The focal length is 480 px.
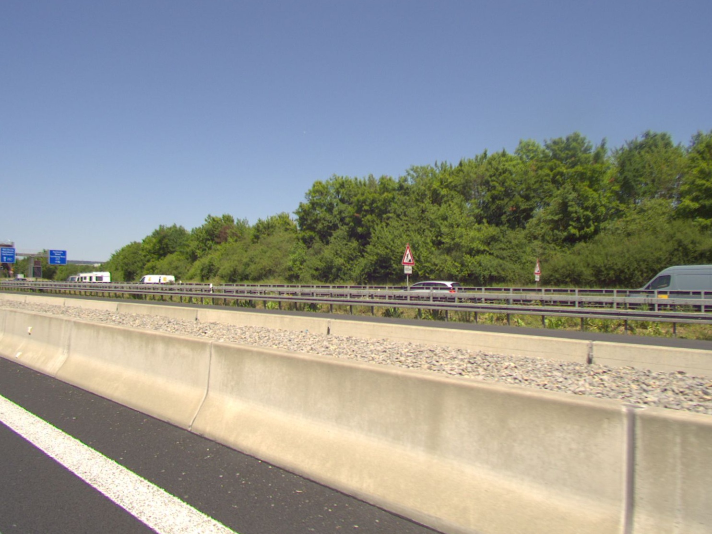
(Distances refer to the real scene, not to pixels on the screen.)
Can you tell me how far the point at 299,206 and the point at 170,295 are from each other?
3515cm

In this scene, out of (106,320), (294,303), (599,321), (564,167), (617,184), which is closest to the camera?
(106,320)

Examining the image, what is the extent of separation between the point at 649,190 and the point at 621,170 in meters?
2.63

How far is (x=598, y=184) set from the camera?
40096mm

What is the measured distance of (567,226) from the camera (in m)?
40.1

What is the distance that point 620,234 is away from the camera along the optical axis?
3739 centimetres

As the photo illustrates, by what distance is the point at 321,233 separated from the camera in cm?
6431

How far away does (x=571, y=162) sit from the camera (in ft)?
146

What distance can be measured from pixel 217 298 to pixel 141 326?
23.3 m

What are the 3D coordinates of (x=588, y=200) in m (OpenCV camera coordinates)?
(18.25, -5.11, 38.32)

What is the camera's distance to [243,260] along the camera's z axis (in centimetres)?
6787

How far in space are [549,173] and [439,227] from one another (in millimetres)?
11097

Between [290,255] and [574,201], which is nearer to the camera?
[574,201]

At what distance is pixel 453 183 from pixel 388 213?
7398 millimetres

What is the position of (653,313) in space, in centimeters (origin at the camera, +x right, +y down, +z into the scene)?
(933, 140, 1542)

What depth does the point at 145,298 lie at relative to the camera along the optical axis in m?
37.3

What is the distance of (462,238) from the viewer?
1730 inches

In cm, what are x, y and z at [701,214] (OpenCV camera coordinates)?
(2425, -359, 3458)

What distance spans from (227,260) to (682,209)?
58965 millimetres

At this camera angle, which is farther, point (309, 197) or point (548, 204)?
point (309, 197)

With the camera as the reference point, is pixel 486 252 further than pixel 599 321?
Yes

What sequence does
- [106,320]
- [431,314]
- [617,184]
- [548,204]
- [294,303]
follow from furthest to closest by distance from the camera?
[548,204] > [617,184] > [294,303] > [431,314] > [106,320]

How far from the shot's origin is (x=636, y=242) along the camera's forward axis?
113 ft
